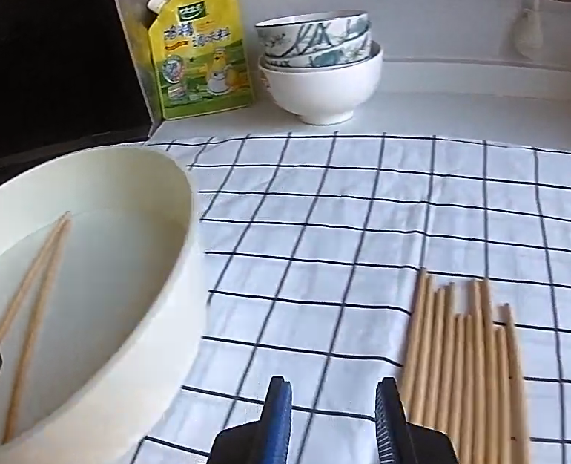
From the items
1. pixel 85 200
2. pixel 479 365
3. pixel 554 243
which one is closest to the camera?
pixel 479 365

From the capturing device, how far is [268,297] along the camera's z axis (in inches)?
12.15

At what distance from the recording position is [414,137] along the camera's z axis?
40.3 centimetres

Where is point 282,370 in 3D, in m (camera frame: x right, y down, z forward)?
(-0.003, 0.081, 0.259)

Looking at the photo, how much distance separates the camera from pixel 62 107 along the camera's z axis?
56.5cm

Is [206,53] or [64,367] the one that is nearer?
[64,367]

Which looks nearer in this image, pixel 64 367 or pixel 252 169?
pixel 64 367

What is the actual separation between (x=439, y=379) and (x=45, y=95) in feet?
1.969

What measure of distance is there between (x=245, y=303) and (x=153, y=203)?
0.396 ft

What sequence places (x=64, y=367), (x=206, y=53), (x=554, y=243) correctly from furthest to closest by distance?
(x=206, y=53) → (x=554, y=243) → (x=64, y=367)

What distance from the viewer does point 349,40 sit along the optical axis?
41.6 centimetres

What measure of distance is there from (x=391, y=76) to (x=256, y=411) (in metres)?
0.442

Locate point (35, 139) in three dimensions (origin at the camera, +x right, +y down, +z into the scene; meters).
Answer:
(-0.378, -0.149, 0.607)

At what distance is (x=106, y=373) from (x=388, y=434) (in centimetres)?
13.8

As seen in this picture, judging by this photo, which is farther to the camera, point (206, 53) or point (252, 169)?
point (206, 53)

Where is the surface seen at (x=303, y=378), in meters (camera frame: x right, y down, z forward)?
(0.010, 0.084, 0.252)

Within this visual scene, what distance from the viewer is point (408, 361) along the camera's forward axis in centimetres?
24.5

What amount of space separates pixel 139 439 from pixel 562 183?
377 mm

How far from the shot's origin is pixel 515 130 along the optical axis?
439 millimetres

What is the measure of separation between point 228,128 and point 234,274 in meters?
0.257

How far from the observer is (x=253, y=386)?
0.836 ft

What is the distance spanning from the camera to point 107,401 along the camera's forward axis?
0.614ft

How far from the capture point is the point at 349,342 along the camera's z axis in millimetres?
265
